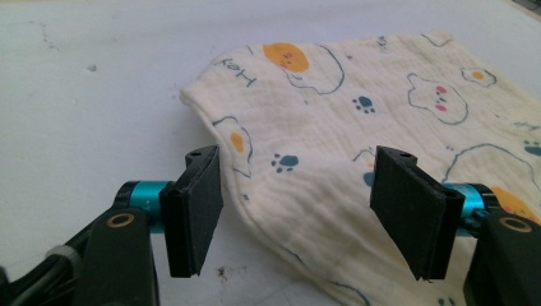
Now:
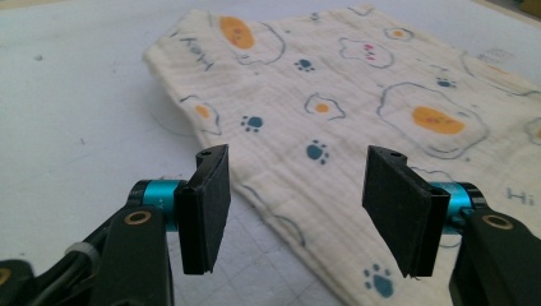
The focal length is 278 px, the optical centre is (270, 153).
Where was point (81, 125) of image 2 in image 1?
[129, 170]
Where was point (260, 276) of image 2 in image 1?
out of view
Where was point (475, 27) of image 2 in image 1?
out of view
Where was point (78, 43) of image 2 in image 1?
[136, 53]
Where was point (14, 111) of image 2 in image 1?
[58, 139]
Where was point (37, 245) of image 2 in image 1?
out of view
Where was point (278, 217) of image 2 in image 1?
out of view
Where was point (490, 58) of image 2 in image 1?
out of view
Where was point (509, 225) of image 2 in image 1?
on the gripper
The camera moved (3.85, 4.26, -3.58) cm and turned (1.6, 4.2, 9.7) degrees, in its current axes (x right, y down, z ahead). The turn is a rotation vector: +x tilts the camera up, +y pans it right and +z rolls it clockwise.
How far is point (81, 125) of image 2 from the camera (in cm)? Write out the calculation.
In image 1: (129, 170)
Lens distortion: small
With the camera's turn undone = (129, 170) rotated by (-1.6, -4.2, -9.7) degrees = (108, 205)
Shift in y = 205 - 125 = 80 px
Pixels from centre = 205 - 153 = 52 px
Depth = (focal length * move down - pixels from centre * move ahead) / shift = (278 * 4.26 - 52 * (-3.58)) / 80 = (1184.28 - (-186.16)) / 80 = 1370.44 / 80 = 17.1 cm
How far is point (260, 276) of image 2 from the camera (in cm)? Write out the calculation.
In image 1: out of view, so can't triangulate
Estimated depth ~ 12.6 cm
